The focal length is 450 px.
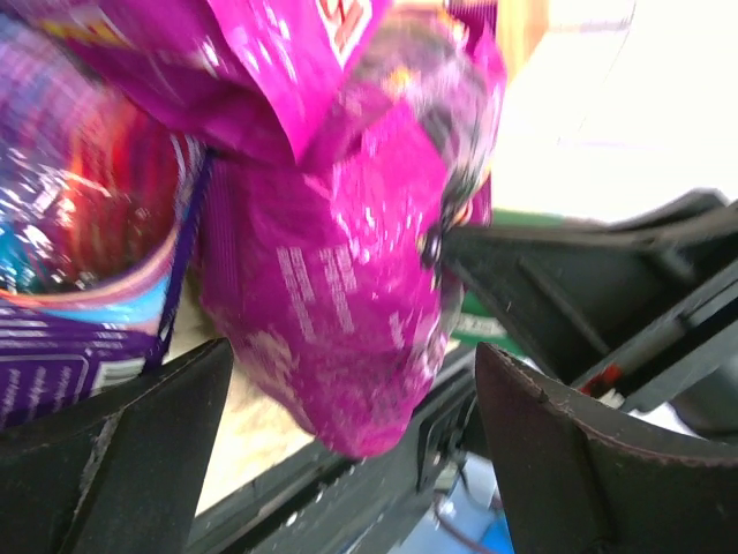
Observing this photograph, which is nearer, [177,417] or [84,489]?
[84,489]

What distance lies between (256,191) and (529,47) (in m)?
0.36

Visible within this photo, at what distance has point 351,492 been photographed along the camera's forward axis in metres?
0.29

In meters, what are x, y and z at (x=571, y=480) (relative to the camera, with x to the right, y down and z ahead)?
(0.035, 0.036, 0.080)

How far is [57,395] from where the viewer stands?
9.3 cm

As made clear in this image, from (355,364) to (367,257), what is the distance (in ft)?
0.14

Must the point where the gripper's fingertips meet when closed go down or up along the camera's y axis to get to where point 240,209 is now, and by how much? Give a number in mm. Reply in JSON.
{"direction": "up", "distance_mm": 43}

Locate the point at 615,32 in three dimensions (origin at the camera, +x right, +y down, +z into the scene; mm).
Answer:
(245, -254, 455)

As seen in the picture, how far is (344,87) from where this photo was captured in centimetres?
12.0

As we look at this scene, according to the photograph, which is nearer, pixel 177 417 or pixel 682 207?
pixel 177 417

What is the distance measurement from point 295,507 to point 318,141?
21.5 centimetres

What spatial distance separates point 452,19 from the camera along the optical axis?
17.3cm

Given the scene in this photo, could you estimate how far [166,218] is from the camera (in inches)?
4.11

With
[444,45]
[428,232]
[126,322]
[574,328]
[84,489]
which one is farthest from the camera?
[574,328]

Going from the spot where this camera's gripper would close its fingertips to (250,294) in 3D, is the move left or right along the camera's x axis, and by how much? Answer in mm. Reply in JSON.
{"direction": "left", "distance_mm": 26}

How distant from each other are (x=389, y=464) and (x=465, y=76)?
0.907 feet

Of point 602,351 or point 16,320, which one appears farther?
point 602,351

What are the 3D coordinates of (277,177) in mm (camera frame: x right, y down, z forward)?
(-23, -24, 106)

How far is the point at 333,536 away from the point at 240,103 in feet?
0.91

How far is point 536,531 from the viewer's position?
0.10 metres

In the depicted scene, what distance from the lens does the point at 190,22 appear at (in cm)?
7.1

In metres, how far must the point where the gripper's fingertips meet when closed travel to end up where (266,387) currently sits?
0.04

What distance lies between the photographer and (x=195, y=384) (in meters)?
0.12

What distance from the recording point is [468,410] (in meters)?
0.44

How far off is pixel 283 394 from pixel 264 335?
0.107 ft

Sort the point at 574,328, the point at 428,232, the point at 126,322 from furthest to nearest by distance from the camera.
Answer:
1. the point at 574,328
2. the point at 428,232
3. the point at 126,322

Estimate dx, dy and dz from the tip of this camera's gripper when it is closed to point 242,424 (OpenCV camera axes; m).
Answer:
(-0.050, 0.038, 0.048)
